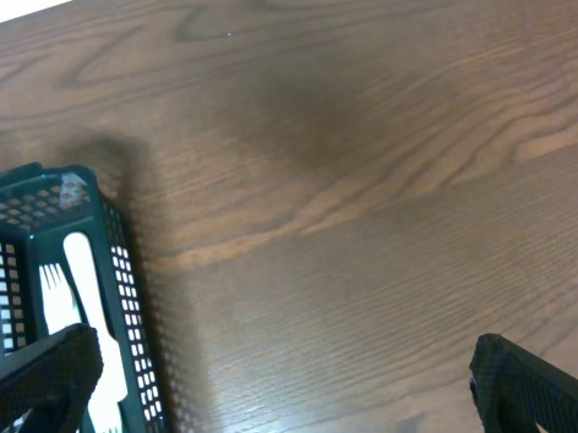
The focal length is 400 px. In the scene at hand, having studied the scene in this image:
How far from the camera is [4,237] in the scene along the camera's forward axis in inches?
13.99

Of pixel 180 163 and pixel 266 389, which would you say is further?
pixel 180 163

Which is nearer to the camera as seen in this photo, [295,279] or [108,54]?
[295,279]

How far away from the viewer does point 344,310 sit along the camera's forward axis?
1.191ft

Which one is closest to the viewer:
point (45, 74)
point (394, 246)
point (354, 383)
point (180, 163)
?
point (354, 383)

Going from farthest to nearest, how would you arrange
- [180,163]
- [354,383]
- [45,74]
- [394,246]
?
[45,74] → [180,163] → [394,246] → [354,383]

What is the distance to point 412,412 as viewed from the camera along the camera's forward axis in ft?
1.119

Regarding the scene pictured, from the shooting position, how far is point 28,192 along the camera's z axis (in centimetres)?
31.8

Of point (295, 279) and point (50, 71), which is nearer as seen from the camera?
point (295, 279)

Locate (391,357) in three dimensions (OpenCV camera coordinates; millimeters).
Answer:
(90, 125, 352)

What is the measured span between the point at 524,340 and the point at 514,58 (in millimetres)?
287

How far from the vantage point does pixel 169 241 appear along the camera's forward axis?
1.260 feet

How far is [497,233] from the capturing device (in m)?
0.375

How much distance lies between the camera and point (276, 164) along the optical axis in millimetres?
399

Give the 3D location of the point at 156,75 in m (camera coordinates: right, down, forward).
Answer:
(-0.145, -0.154, 0.429)

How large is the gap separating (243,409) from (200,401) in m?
0.039

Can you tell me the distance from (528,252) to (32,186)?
1.425 feet

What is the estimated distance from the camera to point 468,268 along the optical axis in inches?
14.49

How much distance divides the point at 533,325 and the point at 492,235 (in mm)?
86

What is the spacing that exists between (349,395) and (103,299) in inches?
9.35

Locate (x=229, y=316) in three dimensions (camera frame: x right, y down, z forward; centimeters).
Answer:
(-5.5, 9.2, 36.5)

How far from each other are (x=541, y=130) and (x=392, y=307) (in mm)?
235

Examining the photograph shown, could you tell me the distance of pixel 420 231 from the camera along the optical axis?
37.8 cm
